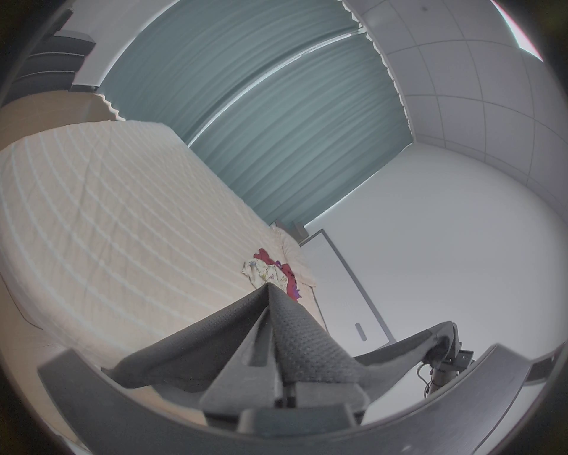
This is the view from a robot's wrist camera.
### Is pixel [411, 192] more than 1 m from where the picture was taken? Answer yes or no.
Yes.

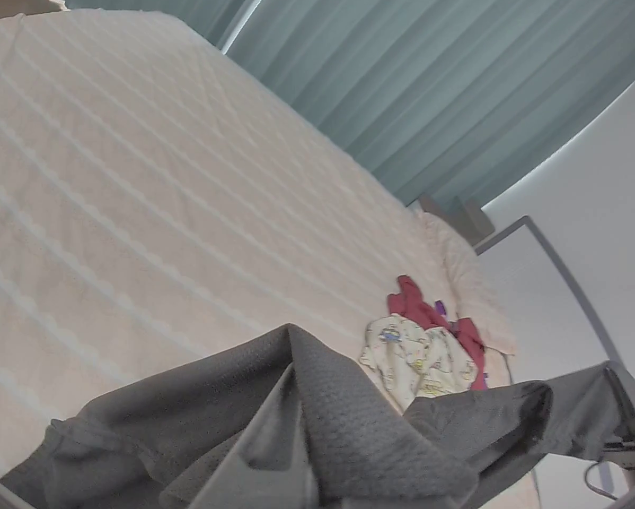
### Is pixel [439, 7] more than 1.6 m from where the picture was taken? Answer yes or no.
No.

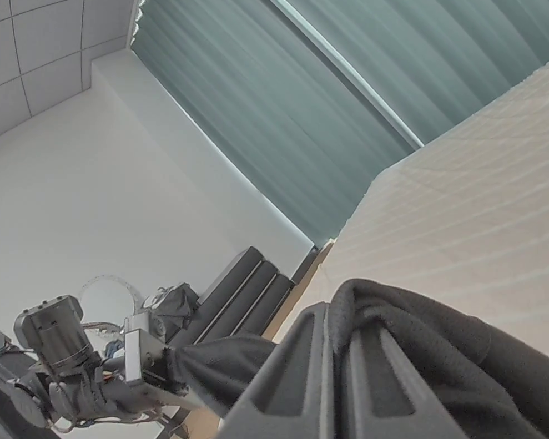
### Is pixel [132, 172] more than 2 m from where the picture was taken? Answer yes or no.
Yes.

